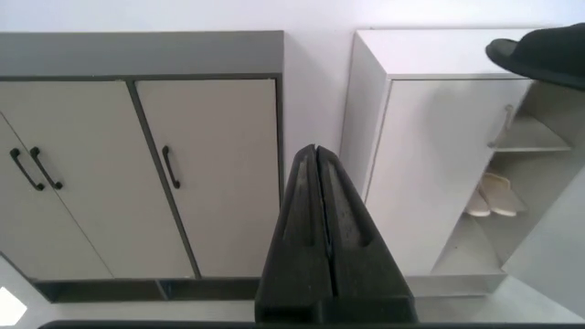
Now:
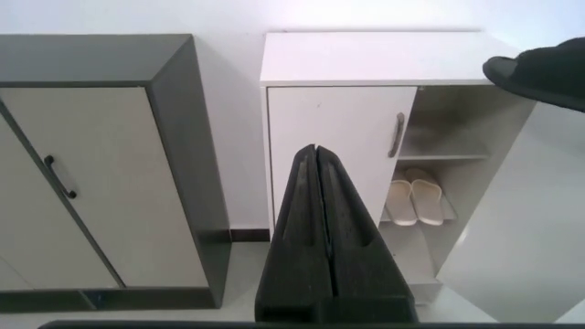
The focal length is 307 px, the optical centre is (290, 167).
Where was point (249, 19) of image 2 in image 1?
[341, 17]
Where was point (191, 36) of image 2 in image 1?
[283, 32]
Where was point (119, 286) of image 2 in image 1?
[195, 276]
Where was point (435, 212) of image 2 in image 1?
[509, 204]
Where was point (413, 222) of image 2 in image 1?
[487, 213]
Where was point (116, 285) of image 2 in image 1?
[193, 275]
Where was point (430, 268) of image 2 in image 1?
[493, 259]
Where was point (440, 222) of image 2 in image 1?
[514, 213]
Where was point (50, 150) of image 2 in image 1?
[168, 141]
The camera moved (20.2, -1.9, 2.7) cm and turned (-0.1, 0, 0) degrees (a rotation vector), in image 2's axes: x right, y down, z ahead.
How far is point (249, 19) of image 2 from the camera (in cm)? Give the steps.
Match in image 1: (341, 17)
Lens distortion: small
With the camera's turn undone = (341, 17) rotated by (0.1, 0, 0) degrees = (341, 16)
Parallax in x = 341 − 249 = 92 px
Pixels from centre = 341 − 290 = 51 px
Depth = (focal length × move right − pixels from centre × move ahead) / parallax = (307 × 20.2 − 51 × 2.7) / 92 = (6201.4 − 137.7) / 92 = 6063.7 / 92 = 65.9 cm
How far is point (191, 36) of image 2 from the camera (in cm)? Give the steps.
Match in image 1: (283, 32)
Lens distortion: small
With the camera's turn undone = (283, 32) rotated by (0.1, 0, 0) degrees = (283, 31)
Parallax in x = 283 − 191 = 92 px
Pixels from centre = 283 − 290 = -7 px
Depth = (focal length × move right − pixels from centre × move ahead) / parallax = (307 × 20.2 − (-7) × 2.7) / 92 = (6201.4 − (-18.9)) / 92 = 6220.3 / 92 = 67.6 cm
